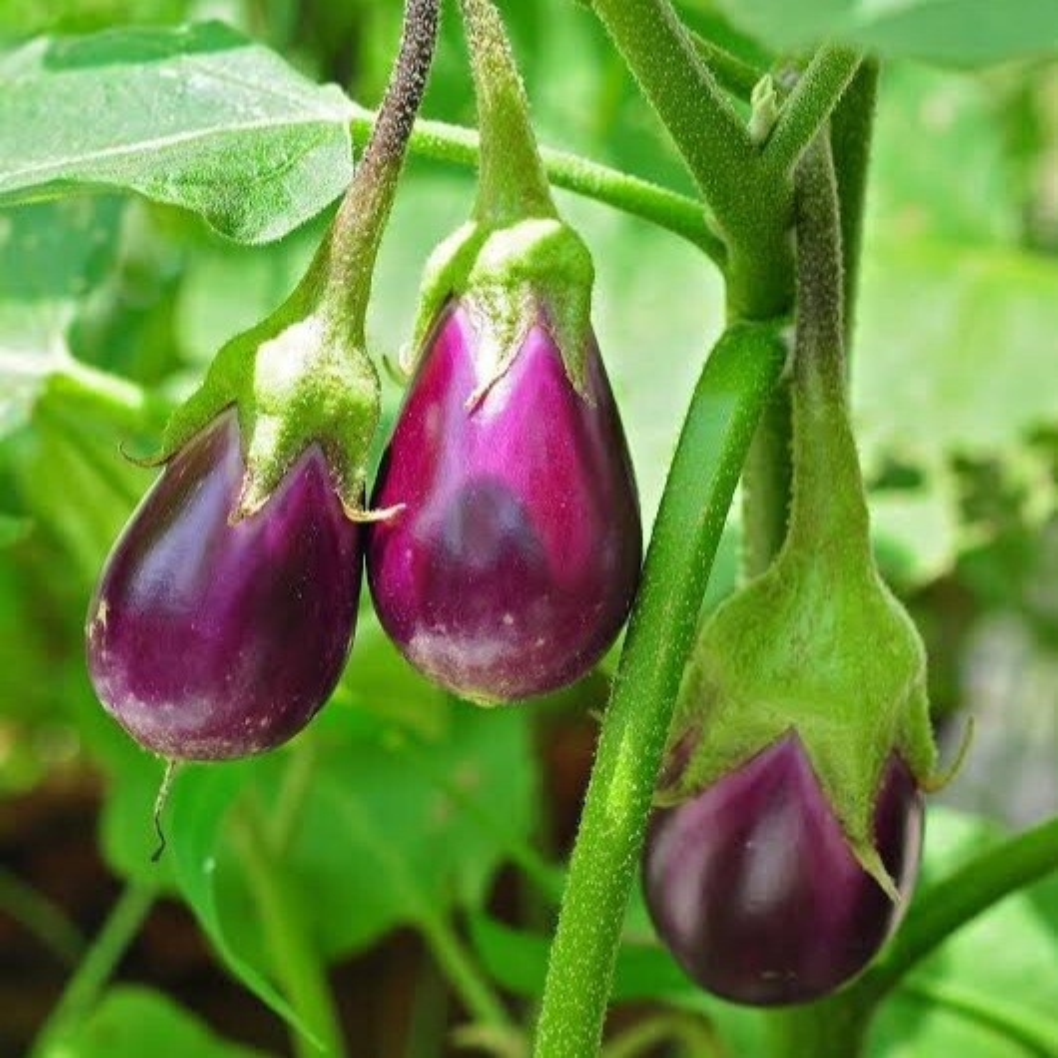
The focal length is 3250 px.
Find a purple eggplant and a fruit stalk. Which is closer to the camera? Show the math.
Purple eggplant: at (504, 520), depth ≈ 49.0 cm
Fruit stalk: at (821, 380), depth ≈ 54.7 cm
Compare the depths: 49.0 < 54.7
Closer: purple eggplant
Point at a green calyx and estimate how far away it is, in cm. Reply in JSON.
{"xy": [815, 593], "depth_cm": 55.4}
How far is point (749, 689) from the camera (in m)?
0.558
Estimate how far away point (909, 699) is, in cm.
56.1
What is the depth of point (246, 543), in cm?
50.0
